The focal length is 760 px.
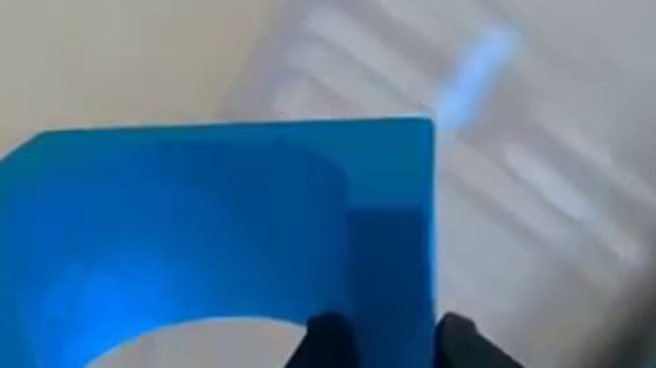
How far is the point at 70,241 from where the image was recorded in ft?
0.35

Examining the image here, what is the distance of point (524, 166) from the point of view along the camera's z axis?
274mm

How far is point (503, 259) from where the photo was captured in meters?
0.28

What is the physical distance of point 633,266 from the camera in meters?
0.28

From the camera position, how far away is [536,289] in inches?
10.98

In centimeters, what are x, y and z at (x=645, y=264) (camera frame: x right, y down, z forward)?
(11.9, 3.0, 28.5)

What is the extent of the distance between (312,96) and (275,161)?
6.26 inches

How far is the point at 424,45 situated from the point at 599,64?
0.07 meters

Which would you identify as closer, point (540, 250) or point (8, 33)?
point (8, 33)

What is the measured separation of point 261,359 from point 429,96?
10.9 centimetres

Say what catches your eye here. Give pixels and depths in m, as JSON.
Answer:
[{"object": "deep blue arch block", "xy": [187, 257], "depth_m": 0.110}]

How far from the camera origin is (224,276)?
111 mm

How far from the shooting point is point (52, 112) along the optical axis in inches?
9.71

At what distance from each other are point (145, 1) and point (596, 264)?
186mm

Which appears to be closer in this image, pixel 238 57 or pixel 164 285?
pixel 164 285

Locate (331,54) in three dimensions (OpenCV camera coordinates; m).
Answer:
(0.001, -0.043, 0.260)

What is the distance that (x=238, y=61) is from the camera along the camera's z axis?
25.6 cm

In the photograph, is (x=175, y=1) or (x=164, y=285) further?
(x=175, y=1)
